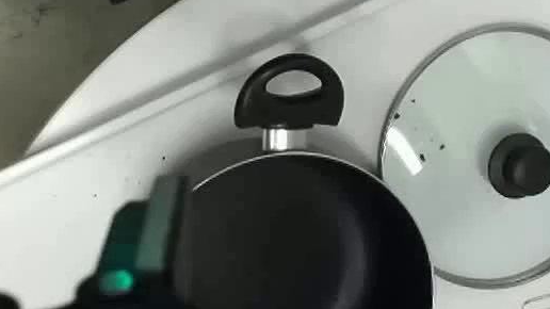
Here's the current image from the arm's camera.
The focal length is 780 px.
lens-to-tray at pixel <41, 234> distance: 65.5 centimetres
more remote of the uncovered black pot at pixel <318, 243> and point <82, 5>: point <82, 5>
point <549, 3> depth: 71.7 centimetres
